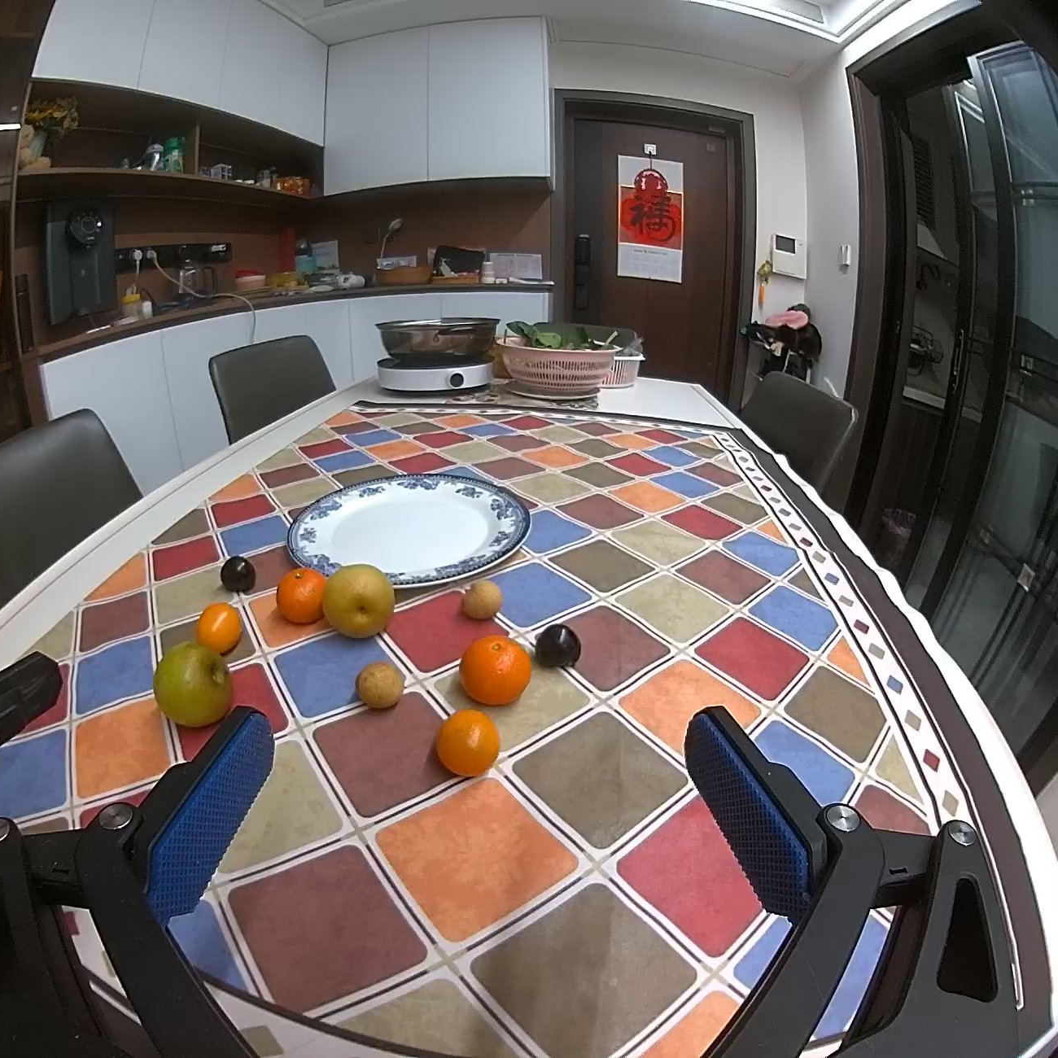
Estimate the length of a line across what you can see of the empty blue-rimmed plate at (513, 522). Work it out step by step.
True size ≈ 21.4 cm
Edge pixels: (287, 542), (530, 521)
Apparent size = √((530 − 287)² + (542 − 521)²) = 244 px
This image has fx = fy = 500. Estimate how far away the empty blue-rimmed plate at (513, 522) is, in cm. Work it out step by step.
Distance from the camera = focal length × true size ÷ apparent size = 500 × 21.4 ÷ 244 = 43.9 cm
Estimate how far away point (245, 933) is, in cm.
15.0
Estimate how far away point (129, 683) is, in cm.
27.3
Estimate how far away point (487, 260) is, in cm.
201.5
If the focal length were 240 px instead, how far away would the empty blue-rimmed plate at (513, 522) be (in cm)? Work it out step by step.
Distance from the camera = focal length × true size ÷ apparent size = 240 × 21.4 ÷ 244 = 21.0 cm
